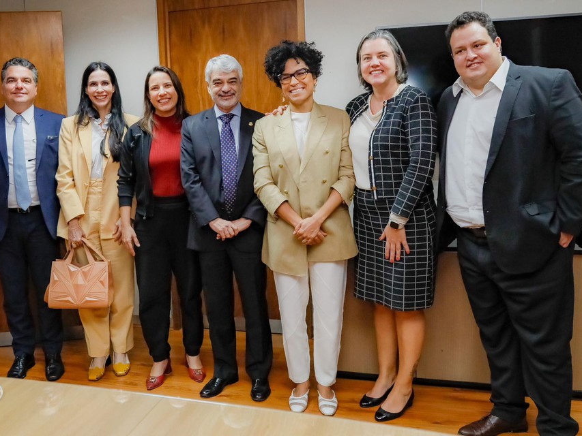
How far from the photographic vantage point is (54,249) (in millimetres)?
2742

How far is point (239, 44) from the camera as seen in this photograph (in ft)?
10.4

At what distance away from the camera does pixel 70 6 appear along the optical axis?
3.33 metres

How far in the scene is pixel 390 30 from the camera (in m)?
2.69

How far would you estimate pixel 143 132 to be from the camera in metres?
2.42

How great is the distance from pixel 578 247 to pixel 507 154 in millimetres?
752

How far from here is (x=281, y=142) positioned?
2150 millimetres

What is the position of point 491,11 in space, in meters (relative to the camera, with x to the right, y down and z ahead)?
(1.05, -1.09, 2.67)

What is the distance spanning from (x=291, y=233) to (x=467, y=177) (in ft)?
2.44

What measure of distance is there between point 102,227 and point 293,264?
107 centimetres

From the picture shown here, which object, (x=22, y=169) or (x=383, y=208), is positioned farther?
(x=22, y=169)

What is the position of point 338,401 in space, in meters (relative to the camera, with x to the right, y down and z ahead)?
(0.22, 0.86, 2.36)

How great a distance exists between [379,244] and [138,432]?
4.32 feet

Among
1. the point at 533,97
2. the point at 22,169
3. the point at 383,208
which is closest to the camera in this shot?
the point at 533,97

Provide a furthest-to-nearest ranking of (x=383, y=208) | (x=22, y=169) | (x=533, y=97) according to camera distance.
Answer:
(x=22, y=169) → (x=383, y=208) → (x=533, y=97)

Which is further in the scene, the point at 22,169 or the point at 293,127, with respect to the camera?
the point at 22,169

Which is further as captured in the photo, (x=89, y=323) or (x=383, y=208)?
(x=89, y=323)

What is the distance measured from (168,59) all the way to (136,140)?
106 cm

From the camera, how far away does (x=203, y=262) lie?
2395 mm

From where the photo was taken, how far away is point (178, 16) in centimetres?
324

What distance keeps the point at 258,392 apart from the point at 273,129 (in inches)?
48.0

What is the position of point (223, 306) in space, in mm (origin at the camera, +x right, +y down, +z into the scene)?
(-326, 426, 2444)

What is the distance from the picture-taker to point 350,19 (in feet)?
9.38
